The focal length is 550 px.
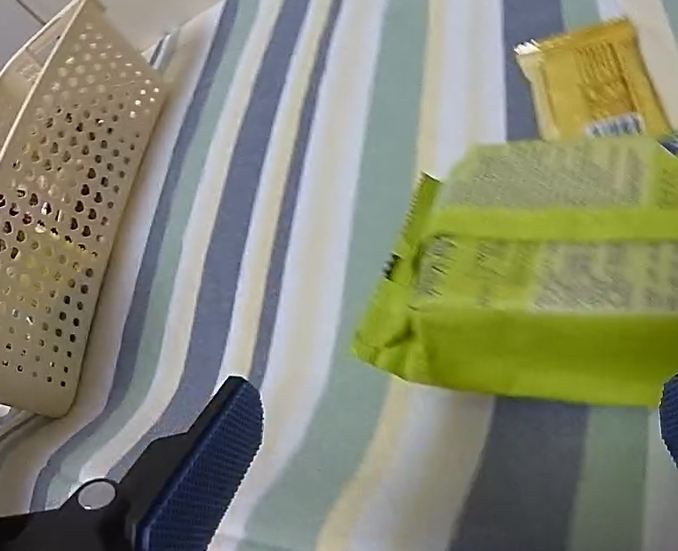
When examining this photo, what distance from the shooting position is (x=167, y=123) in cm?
37.3

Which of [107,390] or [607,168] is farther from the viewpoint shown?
[107,390]

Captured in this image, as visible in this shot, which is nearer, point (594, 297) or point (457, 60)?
point (594, 297)

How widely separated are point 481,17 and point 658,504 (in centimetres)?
23.4

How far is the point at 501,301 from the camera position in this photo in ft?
0.441

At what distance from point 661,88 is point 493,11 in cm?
10.3

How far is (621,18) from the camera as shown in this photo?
0.637 ft

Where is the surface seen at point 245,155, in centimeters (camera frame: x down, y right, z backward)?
(-6.7, -5.5, -30.4)

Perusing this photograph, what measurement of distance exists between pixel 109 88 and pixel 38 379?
191mm

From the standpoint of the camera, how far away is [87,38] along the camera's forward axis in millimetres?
314

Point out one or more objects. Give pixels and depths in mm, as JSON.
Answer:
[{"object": "lime-green packet", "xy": [606, 282], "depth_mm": 121}, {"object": "yellow sachet", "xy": [592, 87], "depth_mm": 183}]

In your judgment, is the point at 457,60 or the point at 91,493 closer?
the point at 91,493

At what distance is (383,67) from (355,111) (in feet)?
0.095

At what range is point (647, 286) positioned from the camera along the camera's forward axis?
0.374 feet

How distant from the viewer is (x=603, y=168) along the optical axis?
13.8 cm

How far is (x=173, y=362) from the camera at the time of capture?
0.269 meters

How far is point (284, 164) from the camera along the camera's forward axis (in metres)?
0.281

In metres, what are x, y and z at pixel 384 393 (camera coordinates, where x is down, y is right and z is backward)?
(0.041, 0.015, -0.187)
